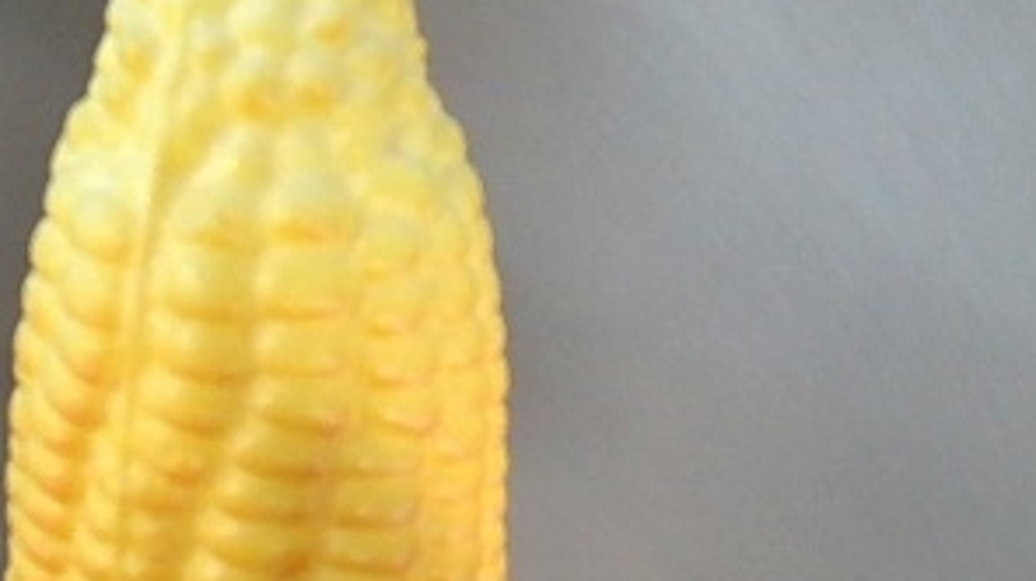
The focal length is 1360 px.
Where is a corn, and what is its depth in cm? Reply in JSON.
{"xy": [260, 341], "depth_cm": 10.0}
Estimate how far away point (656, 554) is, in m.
0.28
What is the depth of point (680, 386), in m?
0.27
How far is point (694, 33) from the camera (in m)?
0.25
